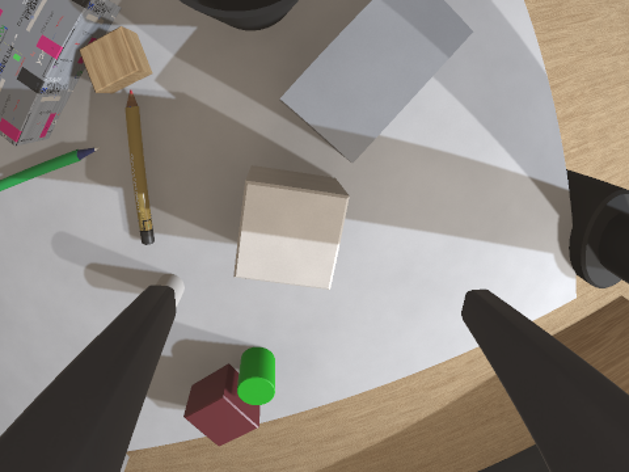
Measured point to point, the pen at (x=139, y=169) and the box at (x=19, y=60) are 10.7 centimetres apart.
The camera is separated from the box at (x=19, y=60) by 17.6 centimetres.
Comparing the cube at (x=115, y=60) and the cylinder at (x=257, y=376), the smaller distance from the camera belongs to the cube.
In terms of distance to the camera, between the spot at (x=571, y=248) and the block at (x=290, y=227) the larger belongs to the spot at (x=571, y=248).
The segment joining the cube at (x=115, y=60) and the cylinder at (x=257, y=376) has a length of 22.3 centimetres.
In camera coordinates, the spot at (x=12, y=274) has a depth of 26.2 centimetres.
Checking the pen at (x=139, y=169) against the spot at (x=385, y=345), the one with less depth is the pen at (x=139, y=169).
